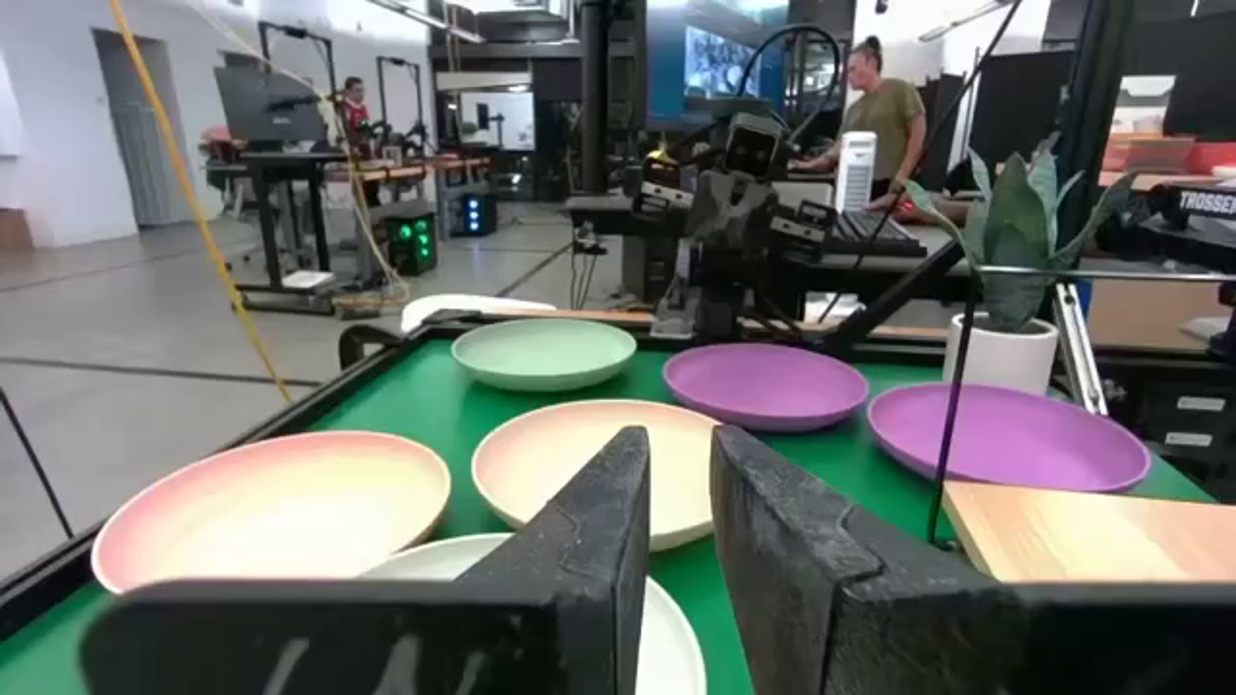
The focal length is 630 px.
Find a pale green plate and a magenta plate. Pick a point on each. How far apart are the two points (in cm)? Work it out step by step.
Pale green plate: at (537, 354), depth ≈ 72.2 cm
Magenta plate: at (765, 387), depth ≈ 64.4 cm
Offset across the image ≈ 24.7 cm
Depth offset = 72.2 − 64.4 = 7.8 cm
Distance = √(offset across the image² + depth offset²) = √(24.7² + 7.8²) = 25.9 cm
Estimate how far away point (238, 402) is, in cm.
265.5
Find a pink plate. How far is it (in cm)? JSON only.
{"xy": [298, 508], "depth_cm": 42.3}
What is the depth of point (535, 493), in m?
0.448
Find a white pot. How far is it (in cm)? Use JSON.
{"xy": [1011, 358], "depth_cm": 59.0}
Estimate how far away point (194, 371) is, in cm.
294.9
